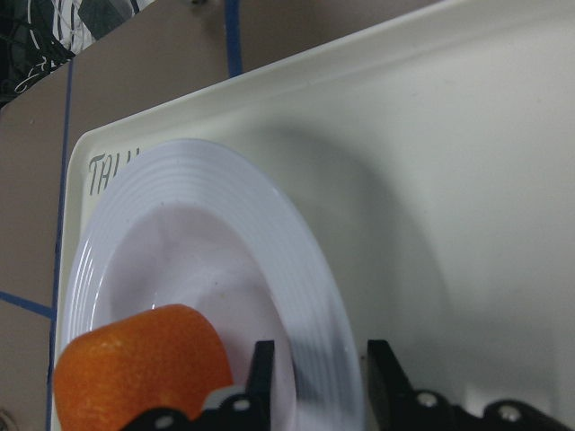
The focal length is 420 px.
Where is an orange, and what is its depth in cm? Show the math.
Pixel: (156, 358)
Edge pixels: (54, 387), (224, 353)
Apparent span = √((224 - 54)² + (387 - 353)²) = 173 px
Physical span ≈ 6.6 cm
Distance from the camera = focal length × physical span / apparent span = 420 × 6.6 / 173 = 16.0 cm
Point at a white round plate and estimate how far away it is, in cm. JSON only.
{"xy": [190, 228], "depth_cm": 20.6}
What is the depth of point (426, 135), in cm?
15.5
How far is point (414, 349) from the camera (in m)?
0.151
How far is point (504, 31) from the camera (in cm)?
13.9
